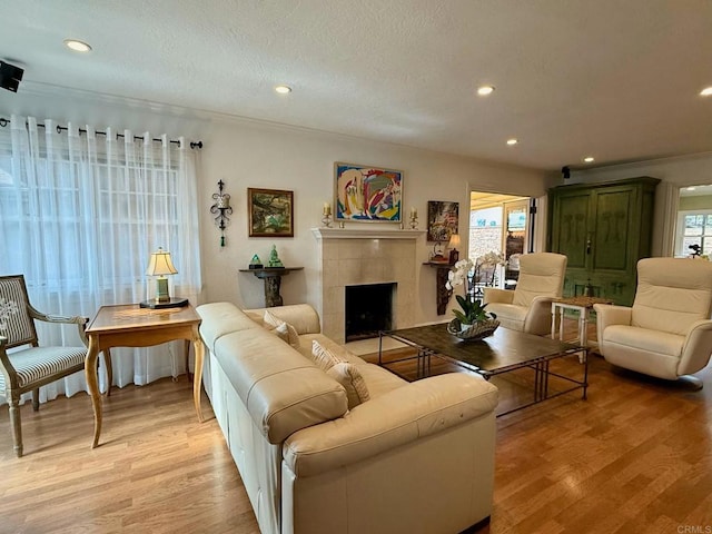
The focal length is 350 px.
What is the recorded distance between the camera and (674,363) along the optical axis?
292 cm

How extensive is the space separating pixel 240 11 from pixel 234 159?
182 cm

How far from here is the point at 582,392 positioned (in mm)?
2992

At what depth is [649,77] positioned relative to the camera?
249 cm

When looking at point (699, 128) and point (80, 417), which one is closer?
point (80, 417)

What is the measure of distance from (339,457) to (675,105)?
3.92 metres

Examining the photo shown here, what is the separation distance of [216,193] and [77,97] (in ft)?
4.11

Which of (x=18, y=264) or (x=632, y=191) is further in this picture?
(x=632, y=191)

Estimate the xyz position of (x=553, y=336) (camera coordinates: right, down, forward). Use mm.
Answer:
(2243, 790, 3998)

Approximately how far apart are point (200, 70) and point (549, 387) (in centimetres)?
373

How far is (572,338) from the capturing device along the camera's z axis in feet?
14.6

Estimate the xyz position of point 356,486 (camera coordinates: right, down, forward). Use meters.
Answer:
(0.00, 0.74, 1.19)

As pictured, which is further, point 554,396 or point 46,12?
point 554,396

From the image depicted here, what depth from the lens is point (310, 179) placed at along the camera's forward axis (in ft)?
12.8

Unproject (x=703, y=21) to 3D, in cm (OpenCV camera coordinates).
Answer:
(182, -128, 184)

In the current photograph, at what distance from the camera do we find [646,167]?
17.3 feet

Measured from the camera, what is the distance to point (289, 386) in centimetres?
119

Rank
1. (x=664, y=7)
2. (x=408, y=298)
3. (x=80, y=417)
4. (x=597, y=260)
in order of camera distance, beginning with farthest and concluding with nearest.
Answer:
(x=597, y=260) > (x=408, y=298) > (x=80, y=417) > (x=664, y=7)

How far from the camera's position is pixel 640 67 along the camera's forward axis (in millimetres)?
2344

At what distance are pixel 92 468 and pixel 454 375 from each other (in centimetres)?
208

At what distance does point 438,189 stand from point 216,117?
2.90 meters

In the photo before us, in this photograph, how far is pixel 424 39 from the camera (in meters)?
2.04

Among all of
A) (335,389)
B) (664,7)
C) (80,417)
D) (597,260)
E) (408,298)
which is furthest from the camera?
(597,260)
